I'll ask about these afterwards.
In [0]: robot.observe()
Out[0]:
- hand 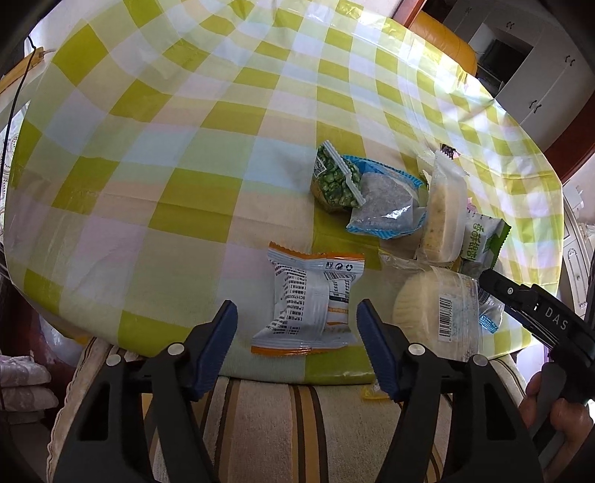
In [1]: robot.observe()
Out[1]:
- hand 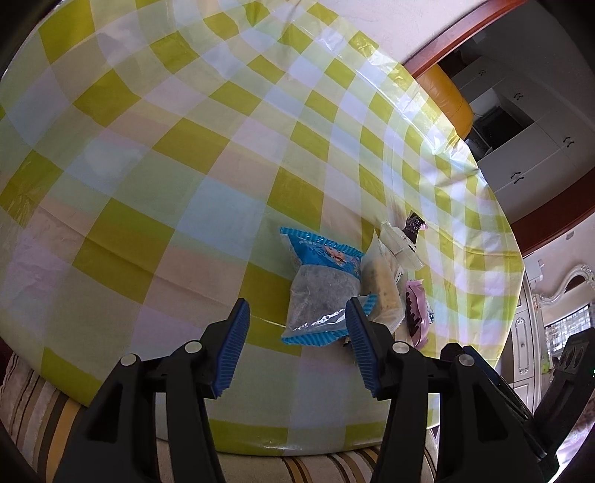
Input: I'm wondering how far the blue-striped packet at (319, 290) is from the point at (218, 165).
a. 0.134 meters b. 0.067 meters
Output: a. 0.134 meters
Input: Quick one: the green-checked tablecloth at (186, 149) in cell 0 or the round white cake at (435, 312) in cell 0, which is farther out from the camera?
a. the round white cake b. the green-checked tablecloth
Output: b. the green-checked tablecloth
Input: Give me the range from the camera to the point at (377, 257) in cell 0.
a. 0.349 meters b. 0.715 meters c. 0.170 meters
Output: c. 0.170 meters
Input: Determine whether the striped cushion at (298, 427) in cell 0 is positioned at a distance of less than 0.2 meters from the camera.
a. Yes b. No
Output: a. Yes
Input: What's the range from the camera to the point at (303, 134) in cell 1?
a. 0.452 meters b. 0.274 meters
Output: b. 0.274 meters
